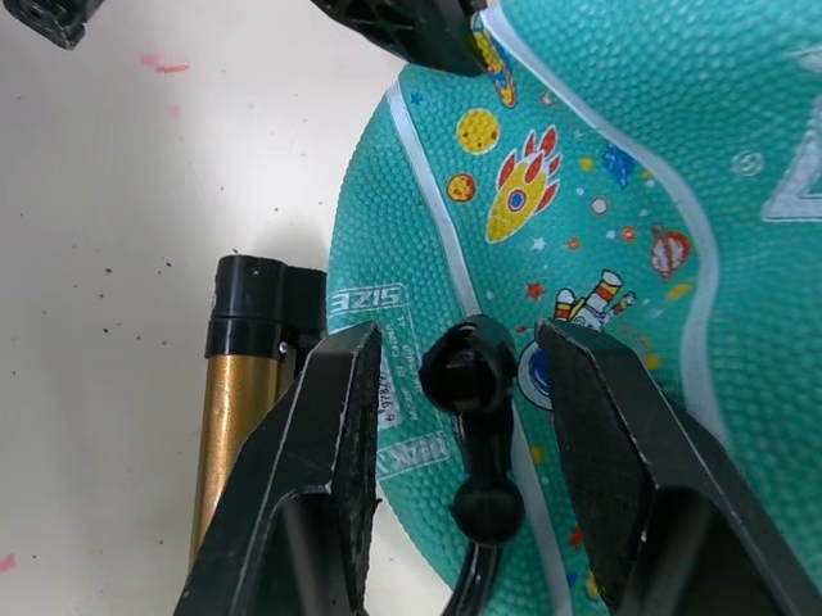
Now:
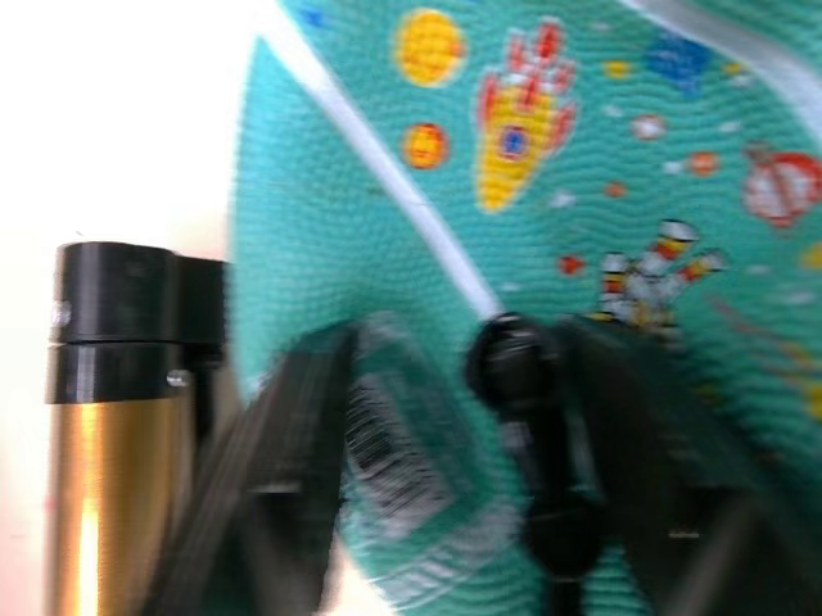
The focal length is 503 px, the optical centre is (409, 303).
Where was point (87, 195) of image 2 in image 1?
[228, 225]
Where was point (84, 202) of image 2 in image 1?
[226, 229]
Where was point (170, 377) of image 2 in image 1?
[277, 345]
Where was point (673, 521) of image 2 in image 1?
on the gripper
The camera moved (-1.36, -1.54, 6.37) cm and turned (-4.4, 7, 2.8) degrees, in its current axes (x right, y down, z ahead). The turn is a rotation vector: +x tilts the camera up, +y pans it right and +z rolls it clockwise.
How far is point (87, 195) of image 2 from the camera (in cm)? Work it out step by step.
Match in image 1: (228, 225)
Lens distortion: small
Without the rotation = (228, 225) rotated by (4.4, -7, -2.8) degrees = (147, 191)
Shift in x = 147 - 87 = 60 px
Pixels from centre = 147 - 409 = -262 px
Depth = (focal length * move right - pixels from centre * move ahead) / shift = (503 * (-1.36) - (-262) * 6.37) / 60 = (-684.08 - (-1668.94)) / 60 = 984.86 / 60 = 16.4 cm
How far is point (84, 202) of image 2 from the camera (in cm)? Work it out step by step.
Match in image 1: (226, 229)
Lens distortion: small
Without the rotation = (226, 229) rotated by (4.4, -7, -2.8) degrees = (145, 195)
Shift in x = 145 - 84 = 61 px
Pixels from centre = 145 - 409 = -264 px
Depth = (focal length * move right - pixels from centre * move ahead) / shift = (503 * (-1.36) - (-264) * 6.37) / 61 = (-684.08 - (-1681.68)) / 61 = 997.6 / 61 = 16.4 cm
